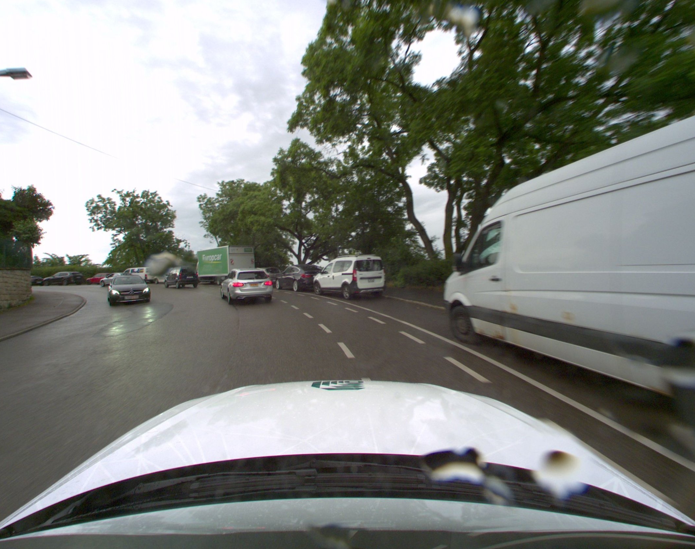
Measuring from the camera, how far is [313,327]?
7.79 meters

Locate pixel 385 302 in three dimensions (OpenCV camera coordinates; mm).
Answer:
(1389, 1014, 11970)

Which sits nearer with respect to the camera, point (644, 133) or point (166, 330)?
point (644, 133)

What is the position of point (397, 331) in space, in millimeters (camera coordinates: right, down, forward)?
(1093, 1250, 7196)

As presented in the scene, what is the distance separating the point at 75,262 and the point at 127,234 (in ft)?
57.4

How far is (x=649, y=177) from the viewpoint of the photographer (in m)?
2.83

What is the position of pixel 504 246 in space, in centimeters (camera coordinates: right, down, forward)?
(224, -41, 465)

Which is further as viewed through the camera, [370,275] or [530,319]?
[370,275]

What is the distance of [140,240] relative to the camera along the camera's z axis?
40844mm

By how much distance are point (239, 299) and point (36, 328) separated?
627 cm

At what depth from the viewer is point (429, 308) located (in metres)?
10.3

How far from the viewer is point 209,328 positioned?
824 cm

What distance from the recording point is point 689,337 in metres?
2.58

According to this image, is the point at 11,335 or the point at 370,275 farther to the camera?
the point at 370,275

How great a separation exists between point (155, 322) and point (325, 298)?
6689 millimetres

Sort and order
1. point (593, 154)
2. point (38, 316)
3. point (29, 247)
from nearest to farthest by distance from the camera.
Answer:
point (593, 154) → point (38, 316) → point (29, 247)

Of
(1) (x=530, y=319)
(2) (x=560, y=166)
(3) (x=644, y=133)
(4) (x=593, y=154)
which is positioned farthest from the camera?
(1) (x=530, y=319)

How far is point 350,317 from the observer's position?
9036 millimetres

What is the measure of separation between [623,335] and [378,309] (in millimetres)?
7583

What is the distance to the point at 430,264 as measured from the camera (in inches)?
557

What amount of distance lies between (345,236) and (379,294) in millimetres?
9157

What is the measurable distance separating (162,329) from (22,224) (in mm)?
13897

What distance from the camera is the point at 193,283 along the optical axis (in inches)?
1000
